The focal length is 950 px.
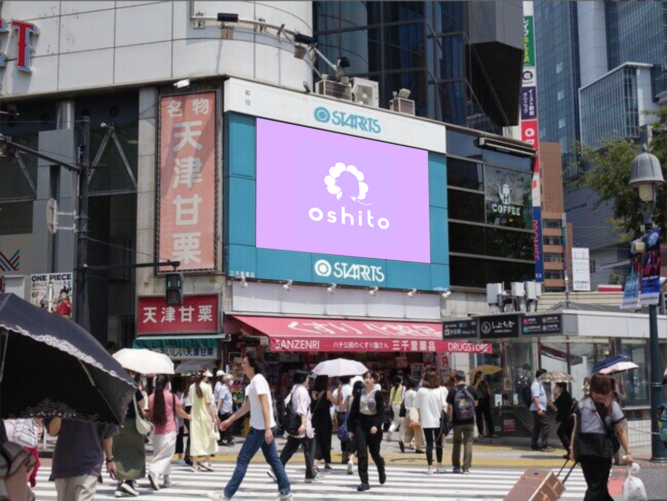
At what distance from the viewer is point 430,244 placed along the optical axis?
34.5 m

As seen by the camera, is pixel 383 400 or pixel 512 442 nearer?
pixel 383 400

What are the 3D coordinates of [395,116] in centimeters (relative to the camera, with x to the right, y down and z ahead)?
(222, -481, 3400)

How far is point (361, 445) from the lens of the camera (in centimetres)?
1388

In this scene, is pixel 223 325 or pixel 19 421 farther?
pixel 223 325

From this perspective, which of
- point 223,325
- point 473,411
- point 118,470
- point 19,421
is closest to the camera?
point 19,421

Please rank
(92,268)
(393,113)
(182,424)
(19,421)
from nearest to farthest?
(19,421) → (182,424) → (92,268) → (393,113)

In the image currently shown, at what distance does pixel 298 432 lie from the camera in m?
13.9

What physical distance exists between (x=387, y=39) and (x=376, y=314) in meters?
13.4

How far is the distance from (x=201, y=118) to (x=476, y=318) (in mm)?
11448

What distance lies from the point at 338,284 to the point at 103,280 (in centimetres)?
865

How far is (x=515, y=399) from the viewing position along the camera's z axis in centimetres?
2359

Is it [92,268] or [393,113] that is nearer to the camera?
[92,268]

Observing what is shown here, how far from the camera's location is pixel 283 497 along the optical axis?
1166 centimetres

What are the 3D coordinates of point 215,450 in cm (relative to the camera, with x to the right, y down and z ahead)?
(-214, 365, 1725)

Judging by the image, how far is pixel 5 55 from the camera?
3181cm

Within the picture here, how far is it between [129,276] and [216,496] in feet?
78.2

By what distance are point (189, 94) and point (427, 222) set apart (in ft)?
32.4

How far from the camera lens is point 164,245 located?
29.7 meters

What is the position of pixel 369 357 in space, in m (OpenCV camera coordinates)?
(1.22, 3.63, 32.31)

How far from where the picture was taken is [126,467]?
1338 centimetres

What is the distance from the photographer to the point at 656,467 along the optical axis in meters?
16.8

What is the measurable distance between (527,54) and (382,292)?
24368 millimetres
